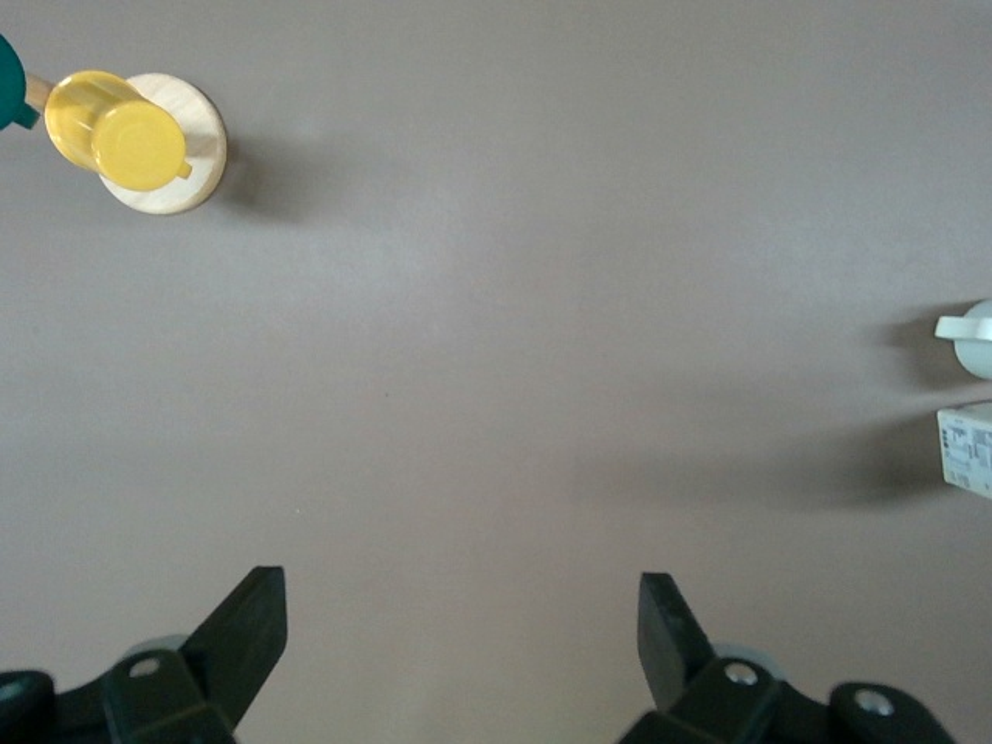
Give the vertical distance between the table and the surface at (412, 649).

Approx. 0.0 cm.

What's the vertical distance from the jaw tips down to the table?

Approx. 43.0 cm.

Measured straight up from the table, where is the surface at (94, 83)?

Approx. 14.3 cm.

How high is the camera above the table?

Approx. 58.6 cm.

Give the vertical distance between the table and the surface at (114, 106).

Approx. 16.2 cm.

